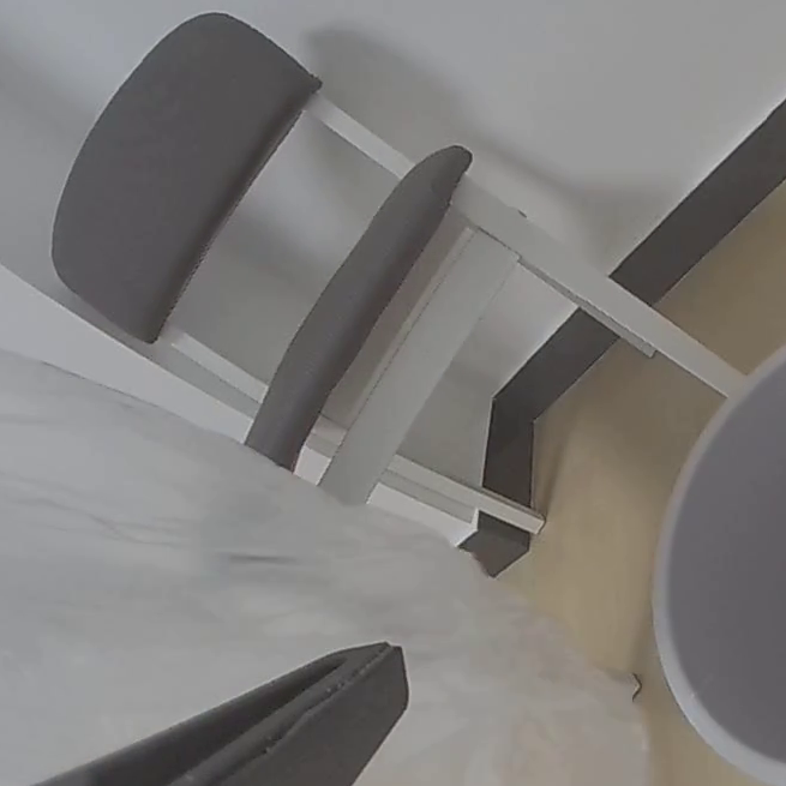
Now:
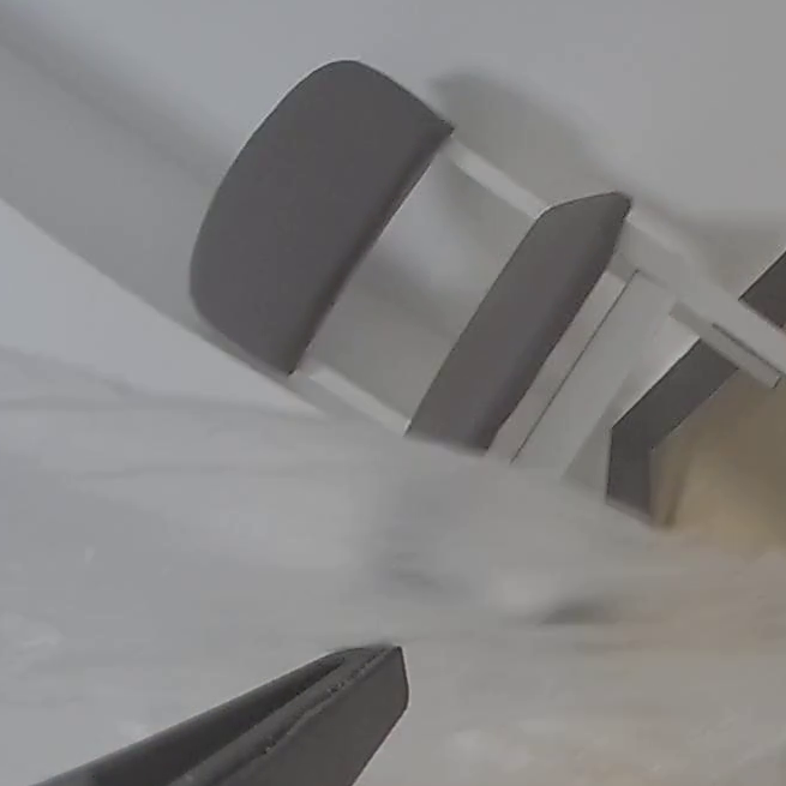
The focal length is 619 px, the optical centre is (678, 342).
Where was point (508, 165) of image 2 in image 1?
[376, 123]
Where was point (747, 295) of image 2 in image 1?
[622, 262]
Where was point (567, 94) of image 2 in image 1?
[441, 51]
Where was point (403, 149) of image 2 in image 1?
[269, 105]
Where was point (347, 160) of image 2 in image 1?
[209, 116]
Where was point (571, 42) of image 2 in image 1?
out of view
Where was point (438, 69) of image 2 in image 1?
[314, 22]
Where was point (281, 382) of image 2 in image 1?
[142, 350]
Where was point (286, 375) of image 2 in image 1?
[147, 343]
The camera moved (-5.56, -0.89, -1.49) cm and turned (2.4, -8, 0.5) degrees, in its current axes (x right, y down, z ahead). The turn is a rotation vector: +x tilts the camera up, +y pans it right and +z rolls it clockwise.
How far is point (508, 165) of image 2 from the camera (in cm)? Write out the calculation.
Same point in image 1: (376, 123)
Lens distortion: too large to triangulate
Depth ≈ 86.4 cm
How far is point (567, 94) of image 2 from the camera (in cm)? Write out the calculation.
Same point in image 1: (441, 51)
Lens distortion: too large to triangulate
Depth ≈ 81.1 cm
